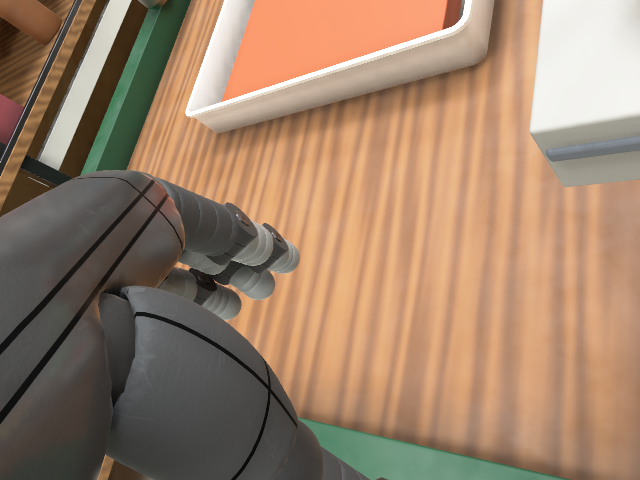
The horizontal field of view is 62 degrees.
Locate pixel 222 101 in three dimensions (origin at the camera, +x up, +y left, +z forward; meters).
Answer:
(0.187, 0.132, 0.717)

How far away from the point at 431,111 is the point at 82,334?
19.47 inches

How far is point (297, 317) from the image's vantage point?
0.522 meters

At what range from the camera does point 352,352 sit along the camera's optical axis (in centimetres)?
46.5

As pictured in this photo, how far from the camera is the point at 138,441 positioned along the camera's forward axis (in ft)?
0.241

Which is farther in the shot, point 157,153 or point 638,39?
point 157,153

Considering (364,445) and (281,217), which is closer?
(364,445)

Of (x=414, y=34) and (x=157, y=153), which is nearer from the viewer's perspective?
(x=414, y=34)

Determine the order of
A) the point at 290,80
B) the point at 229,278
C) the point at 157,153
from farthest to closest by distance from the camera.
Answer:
1. the point at 157,153
2. the point at 290,80
3. the point at 229,278

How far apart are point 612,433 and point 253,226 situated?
0.287 metres

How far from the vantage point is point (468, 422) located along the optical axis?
1.246 feet

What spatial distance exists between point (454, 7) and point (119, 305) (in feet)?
1.777

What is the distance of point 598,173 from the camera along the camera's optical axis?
231 mm

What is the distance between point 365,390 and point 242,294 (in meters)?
0.200

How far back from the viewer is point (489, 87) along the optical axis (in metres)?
0.487

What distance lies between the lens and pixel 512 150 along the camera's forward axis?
44.6 cm

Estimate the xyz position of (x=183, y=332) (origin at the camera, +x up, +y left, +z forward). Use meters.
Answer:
(-0.013, 0.020, 0.077)

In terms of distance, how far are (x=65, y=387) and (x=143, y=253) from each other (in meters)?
0.035

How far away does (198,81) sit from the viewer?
28.89 inches

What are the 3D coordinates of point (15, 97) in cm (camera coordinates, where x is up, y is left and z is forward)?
(35.7, 76.2, 133.0)

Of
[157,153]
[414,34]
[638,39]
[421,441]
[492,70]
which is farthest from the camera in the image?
[157,153]

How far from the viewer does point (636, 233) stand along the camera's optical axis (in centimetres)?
36.0

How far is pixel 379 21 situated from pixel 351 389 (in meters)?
0.385
